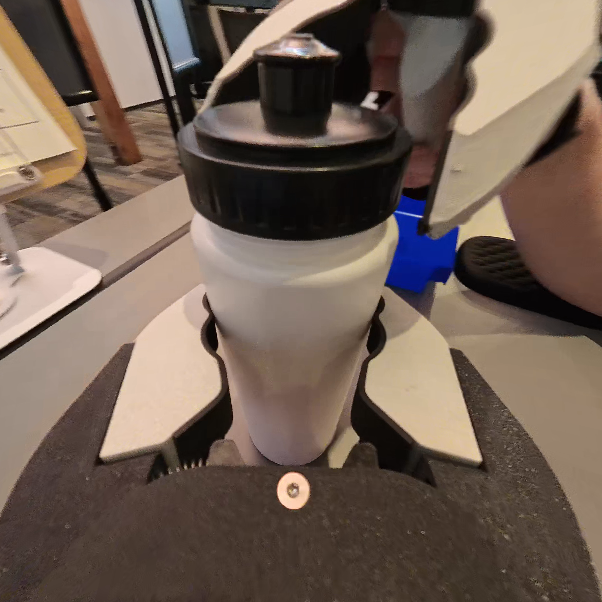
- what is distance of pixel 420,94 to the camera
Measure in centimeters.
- ~11.8 cm
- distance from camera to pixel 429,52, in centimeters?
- ~11.1 cm
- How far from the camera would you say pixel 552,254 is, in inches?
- ~10.2 in
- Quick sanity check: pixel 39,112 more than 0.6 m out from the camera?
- no
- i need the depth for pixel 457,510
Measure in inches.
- ~1.9 in
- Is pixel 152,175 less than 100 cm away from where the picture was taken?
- no
